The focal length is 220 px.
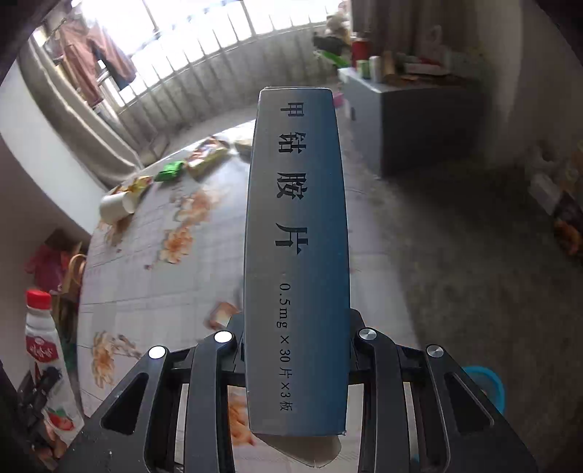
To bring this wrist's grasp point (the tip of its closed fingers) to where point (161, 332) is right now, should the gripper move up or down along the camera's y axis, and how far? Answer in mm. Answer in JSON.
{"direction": "down", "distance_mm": 91}

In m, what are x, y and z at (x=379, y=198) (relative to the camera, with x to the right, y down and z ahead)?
(0.321, -0.163, 0.827)

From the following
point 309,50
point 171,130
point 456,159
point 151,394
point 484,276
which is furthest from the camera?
point 171,130

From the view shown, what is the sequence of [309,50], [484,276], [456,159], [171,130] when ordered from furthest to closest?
[171,130] > [309,50] > [456,159] > [484,276]

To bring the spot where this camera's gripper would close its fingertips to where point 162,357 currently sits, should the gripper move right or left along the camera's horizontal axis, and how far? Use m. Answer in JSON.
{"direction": "left", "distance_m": 0.050}

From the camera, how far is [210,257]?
0.289m

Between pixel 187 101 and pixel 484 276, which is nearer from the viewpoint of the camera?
pixel 484 276

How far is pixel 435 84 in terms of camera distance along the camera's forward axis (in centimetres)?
56.9

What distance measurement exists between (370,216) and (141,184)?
0.739 m

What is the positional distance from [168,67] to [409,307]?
232.1 centimetres

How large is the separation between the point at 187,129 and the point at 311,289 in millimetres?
2271

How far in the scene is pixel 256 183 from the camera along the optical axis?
0.241 ft

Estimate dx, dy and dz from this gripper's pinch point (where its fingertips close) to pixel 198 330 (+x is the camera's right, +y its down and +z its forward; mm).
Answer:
(-122, 75, 109)

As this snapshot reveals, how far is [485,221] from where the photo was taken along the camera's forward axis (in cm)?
65.2

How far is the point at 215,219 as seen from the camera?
0.322 m

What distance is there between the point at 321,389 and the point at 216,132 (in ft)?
5.964

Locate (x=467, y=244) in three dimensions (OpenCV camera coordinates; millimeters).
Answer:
(612, 15, 639)

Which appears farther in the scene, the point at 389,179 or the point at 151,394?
the point at 389,179

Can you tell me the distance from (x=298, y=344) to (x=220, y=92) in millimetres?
2202

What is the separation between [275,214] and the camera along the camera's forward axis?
71 millimetres

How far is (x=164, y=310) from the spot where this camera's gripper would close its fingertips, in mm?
243

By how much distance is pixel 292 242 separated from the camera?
2.74 inches

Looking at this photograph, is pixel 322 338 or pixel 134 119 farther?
pixel 134 119

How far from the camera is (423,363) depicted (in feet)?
0.204

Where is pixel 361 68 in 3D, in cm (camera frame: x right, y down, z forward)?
(24.2, -64.9, 64.1)

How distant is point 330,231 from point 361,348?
46mm

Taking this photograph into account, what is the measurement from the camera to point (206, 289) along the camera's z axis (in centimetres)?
26.5
